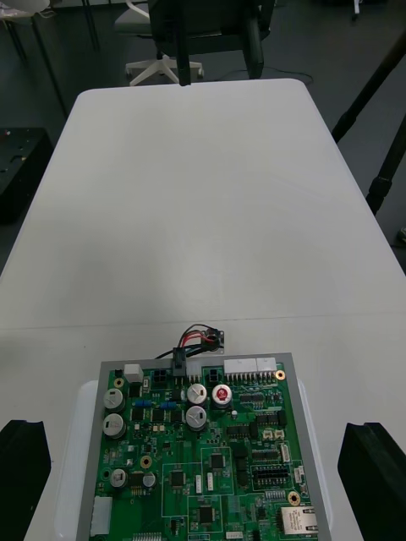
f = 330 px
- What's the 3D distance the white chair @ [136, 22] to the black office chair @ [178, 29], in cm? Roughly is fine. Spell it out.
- two hundred fifty-six centimetres
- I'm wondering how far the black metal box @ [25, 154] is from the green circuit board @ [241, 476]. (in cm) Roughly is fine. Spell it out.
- two hundred two centimetres
